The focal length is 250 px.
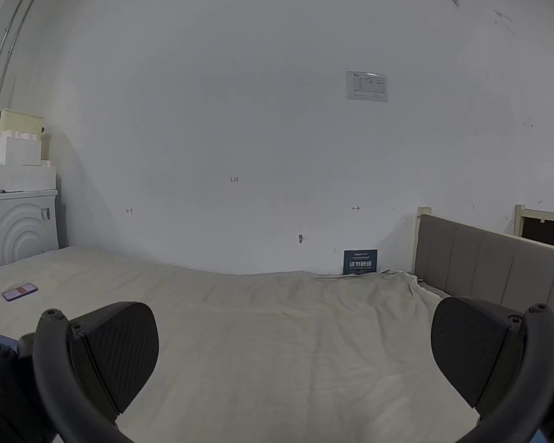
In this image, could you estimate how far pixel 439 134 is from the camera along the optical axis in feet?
3.593

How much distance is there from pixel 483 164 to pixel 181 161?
1744mm

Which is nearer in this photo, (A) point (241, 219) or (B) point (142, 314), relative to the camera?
(B) point (142, 314)

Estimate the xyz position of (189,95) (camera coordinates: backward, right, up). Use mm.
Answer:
(-1159, -485, 656)

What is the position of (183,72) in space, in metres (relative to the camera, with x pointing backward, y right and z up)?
(-1.139, -0.543, 0.799)

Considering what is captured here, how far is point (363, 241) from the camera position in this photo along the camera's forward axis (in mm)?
1219

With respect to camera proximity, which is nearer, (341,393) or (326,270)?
(341,393)

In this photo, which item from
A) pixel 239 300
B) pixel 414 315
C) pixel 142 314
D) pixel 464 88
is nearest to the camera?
pixel 142 314

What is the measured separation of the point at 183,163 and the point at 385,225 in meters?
1.103

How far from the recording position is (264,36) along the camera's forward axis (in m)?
1.074

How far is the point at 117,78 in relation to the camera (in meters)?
1.166

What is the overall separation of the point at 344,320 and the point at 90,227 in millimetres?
1573

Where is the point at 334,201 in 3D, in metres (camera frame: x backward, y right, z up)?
(-1.198, 0.287, 0.096)

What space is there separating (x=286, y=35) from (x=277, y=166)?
736 mm

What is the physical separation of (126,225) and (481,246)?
1.685 metres

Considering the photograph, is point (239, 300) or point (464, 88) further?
point (464, 88)

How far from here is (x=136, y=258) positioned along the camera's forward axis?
1.295m

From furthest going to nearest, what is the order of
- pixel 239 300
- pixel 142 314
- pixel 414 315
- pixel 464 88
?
pixel 464 88, pixel 239 300, pixel 414 315, pixel 142 314

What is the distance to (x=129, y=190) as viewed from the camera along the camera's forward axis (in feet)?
4.179

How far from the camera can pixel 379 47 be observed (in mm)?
1037

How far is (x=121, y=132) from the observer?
1222 millimetres

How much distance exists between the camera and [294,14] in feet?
3.404

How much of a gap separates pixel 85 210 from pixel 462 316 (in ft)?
5.999
